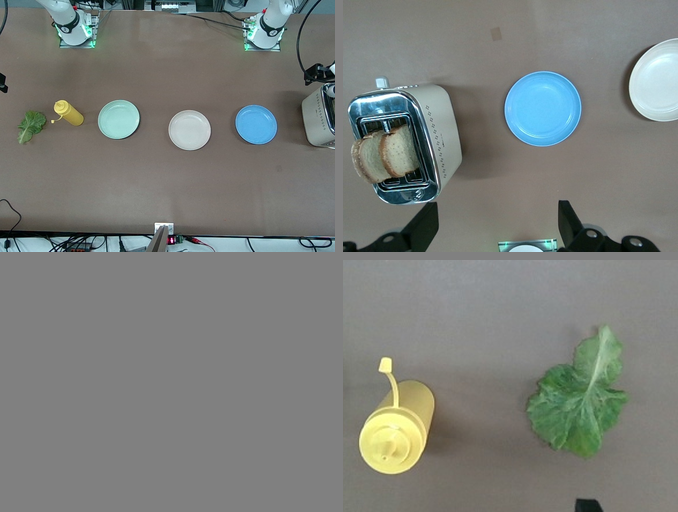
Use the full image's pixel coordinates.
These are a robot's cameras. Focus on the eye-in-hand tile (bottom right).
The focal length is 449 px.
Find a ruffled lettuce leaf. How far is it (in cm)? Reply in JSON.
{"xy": [578, 398], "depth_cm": 57.2}
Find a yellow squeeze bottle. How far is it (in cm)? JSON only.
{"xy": [396, 429], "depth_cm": 41.7}
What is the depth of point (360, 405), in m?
0.590
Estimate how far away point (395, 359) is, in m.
0.584
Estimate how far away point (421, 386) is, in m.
0.565
